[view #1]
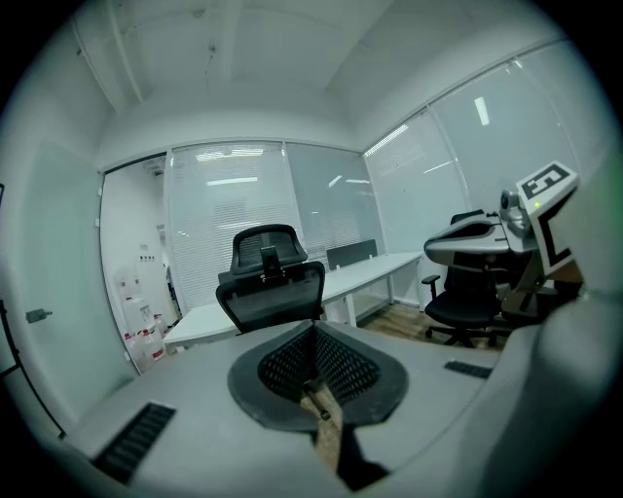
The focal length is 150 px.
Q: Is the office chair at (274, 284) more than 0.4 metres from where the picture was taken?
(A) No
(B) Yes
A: (B) Yes
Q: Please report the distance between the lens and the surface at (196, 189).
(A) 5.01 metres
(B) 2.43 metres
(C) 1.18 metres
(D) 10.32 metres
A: (C) 1.18 metres
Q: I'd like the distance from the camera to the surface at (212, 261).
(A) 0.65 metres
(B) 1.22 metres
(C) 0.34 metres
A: (B) 1.22 metres
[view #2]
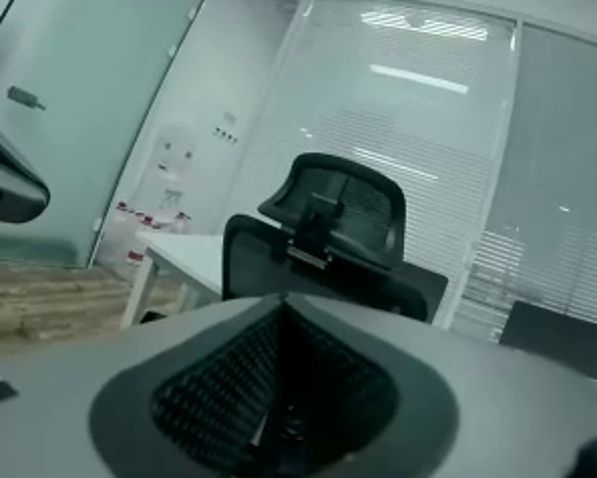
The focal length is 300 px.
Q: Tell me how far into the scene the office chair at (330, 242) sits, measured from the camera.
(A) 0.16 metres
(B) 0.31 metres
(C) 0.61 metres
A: (C) 0.61 metres
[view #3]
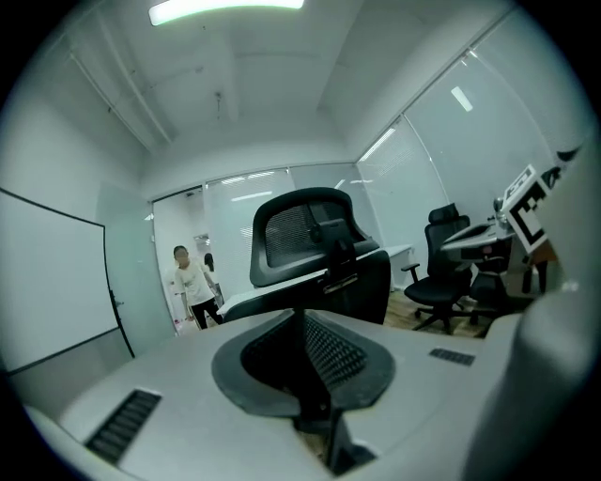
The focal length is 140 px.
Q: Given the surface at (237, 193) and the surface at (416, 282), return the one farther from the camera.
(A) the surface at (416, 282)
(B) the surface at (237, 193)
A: (B) the surface at (237, 193)
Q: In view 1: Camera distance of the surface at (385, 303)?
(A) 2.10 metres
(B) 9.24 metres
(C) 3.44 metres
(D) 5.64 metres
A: (A) 2.10 metres
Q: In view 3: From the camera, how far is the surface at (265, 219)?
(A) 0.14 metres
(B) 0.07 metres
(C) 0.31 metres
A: (C) 0.31 metres
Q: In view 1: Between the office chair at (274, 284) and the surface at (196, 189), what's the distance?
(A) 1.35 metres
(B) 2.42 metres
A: (A) 1.35 metres
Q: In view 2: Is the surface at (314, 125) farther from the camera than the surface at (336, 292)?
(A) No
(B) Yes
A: (B) Yes
